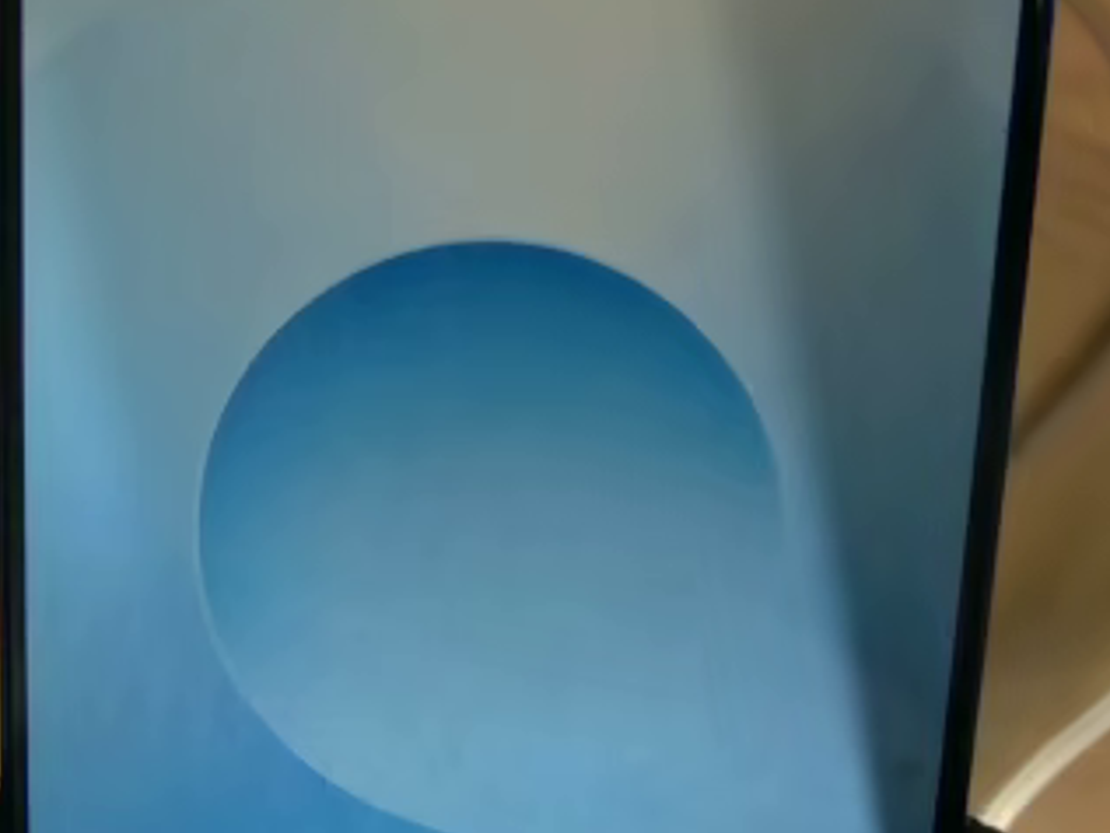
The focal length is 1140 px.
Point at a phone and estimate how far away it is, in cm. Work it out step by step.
Position in the image: (516, 152)
Edge pixels: (1, 484), (999, 484)
Apparent span = 999 - 1 = 998 px
Actual span ≈ 7.5 cm
Depth = focal length · actual span / apparent span = 1140 · 7.5 / 998 = 8.6 cm
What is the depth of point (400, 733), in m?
0.087
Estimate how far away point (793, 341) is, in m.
0.083
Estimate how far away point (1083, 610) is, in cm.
40.4
